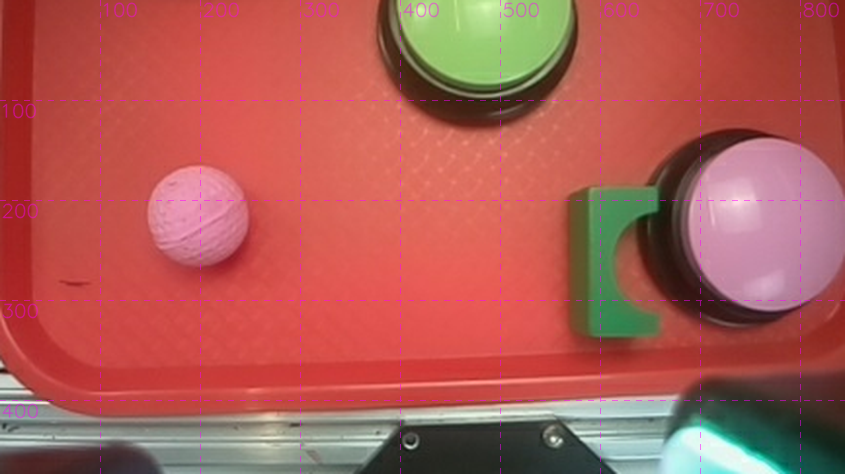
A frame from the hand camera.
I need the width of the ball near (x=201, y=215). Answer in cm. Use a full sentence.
From the image, the width of the ball near (x=201, y=215) is estimated at 4.1cm.
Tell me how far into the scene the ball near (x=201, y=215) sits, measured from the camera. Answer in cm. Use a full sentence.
From the viewpoint of this photo, the ball near (x=201, y=215) is 26.2cm away.
